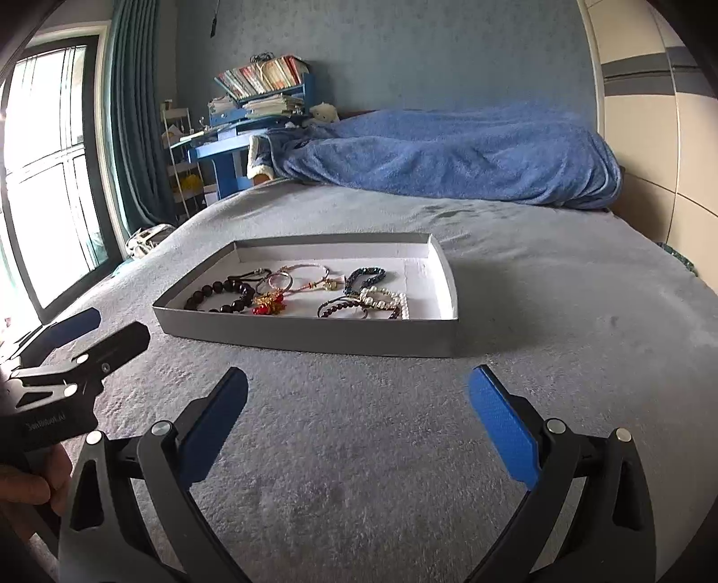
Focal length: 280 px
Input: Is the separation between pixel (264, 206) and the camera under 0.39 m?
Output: no
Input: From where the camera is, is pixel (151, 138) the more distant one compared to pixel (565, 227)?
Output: yes
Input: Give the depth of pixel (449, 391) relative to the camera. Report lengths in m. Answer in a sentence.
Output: The camera sees pixel (449, 391) at a depth of 0.177 m.
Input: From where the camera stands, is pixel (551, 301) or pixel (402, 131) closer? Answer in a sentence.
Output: When pixel (551, 301) and pixel (402, 131) are compared by distance to the camera, the closer is pixel (551, 301).
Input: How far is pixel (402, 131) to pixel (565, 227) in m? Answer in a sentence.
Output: The actual distance between pixel (402, 131) and pixel (565, 227) is close to 0.742 m.
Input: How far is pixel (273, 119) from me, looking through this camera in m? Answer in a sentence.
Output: Along the camera's viewing axis, pixel (273, 119) is 1.122 m out.
